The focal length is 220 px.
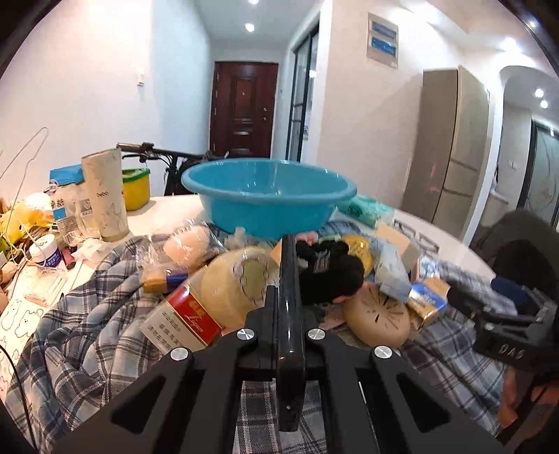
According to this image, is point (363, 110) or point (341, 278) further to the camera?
point (363, 110)

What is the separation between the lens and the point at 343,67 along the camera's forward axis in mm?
1185

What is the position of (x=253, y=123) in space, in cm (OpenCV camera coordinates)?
(-47.3, -211.5, 363.1)

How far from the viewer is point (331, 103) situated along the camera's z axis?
52.67 inches

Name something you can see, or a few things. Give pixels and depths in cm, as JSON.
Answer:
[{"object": "blue basin", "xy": [269, 196], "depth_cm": 27.3}, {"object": "paper cup", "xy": [107, 196], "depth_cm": 27.7}, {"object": "yellow tub", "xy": [136, 188], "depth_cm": 41.6}, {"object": "tan round disc", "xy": [380, 317], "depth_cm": 17.1}, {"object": "red cigarette pack", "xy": [185, 314], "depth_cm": 16.3}]

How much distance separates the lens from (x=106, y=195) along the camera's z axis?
0.901ft

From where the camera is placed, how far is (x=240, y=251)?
0.178 m

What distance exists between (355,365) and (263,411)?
12.2 centimetres

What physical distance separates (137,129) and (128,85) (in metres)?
0.319

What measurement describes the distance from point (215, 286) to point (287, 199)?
15.1 centimetres

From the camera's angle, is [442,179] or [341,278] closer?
[341,278]

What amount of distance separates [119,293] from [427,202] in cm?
193.9

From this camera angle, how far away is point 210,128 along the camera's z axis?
352.9 cm

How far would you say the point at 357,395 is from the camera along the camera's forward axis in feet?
0.153

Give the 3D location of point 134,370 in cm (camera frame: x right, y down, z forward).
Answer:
(-12.4, 11.5, 12.6)

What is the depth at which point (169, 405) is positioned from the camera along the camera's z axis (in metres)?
0.040

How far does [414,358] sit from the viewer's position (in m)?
0.169

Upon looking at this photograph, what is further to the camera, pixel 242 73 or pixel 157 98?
pixel 242 73
